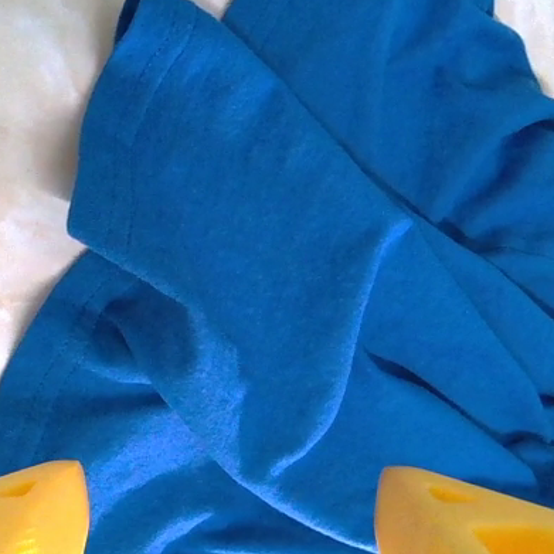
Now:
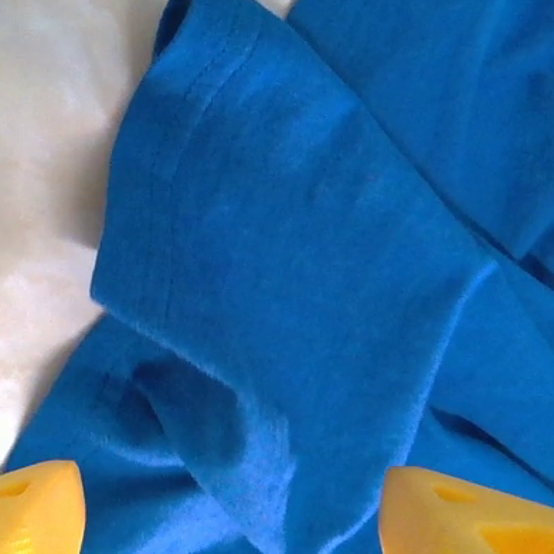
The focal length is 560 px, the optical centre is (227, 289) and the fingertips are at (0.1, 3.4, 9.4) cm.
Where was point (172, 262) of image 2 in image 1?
[132, 204]
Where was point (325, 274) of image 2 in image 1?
[263, 226]
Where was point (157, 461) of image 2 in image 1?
[127, 378]
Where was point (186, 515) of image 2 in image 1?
[153, 429]
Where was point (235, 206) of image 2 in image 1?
[185, 168]
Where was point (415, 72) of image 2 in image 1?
[331, 64]
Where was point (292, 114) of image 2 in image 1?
[226, 91]
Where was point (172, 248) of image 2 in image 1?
[131, 194]
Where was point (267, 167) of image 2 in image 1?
[209, 136]
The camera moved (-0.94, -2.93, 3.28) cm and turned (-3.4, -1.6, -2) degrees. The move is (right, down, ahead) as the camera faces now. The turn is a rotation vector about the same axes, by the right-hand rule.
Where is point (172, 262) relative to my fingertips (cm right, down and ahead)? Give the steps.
In image 1: (132, 204)
Lens distortion: small
Corrected for the turn = (132, 204) rotated by (3.4, 1.6, 2) degrees = (151, 167)
Parallax in y = 167 - 262 = -95 px
Pixels from centre = 167 - 289 = -122 px
Depth = (focal length * move down - pixels from centre * move ahead) / parallax = (560 * (-2.93) - (-122) * 3.28) / (-95) = (-1640.8 - (-400.16)) / (-95) = -1240.64 / (-95) = 13.1 cm
Right of the camera = (x - centre x) * depth / focal length = (172 - 227) * 13.1 / 560 = -1.3 cm
Down from the camera = (y - centre y) * depth / focal length = (262 - 289) * 13.1 / 560 = -0.6 cm
From the fingertips = (right, down, depth) - fingertips = (-1.3, -0.6, 13.1) - (0.1, 3.4, 9.4) = (-1.4, -4.0, 3.7) cm
Is that point where the fingertips would close? no
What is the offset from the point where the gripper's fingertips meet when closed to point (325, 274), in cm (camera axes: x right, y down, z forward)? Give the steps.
In image 1: (263, 226)
Lens distortion: small
Corrected for the turn = (263, 226) rotated by (3.4, 1.6, 2) degrees = (282, 193)
Parallax in y = 193 - 274 = -81 px
Pixels from centre = 193 - 289 = -96 px
Depth = (focal length * move down - pixels from centre * move ahead) / parallax = (560 * (-2.93) - (-96) * 3.28) / (-81) = (-1640.8 - (-314.88)) / (-81) = -1325.92 / (-81) = 16.4 cm
Right of the camera = (x - centre x) * depth / focal length = (325 - 227) * 16.4 / 560 = 2.9 cm
Down from the camera = (y - centre y) * depth / focal length = (274 - 289) * 16.4 / 560 = -0.4 cm
From the fingertips = (right, down, depth) - fingertips = (2.9, -0.4, 16.4) - (0.1, 3.4, 9.4) = (2.8, -3.8, 7.0) cm
Is that point where the fingertips would close? no
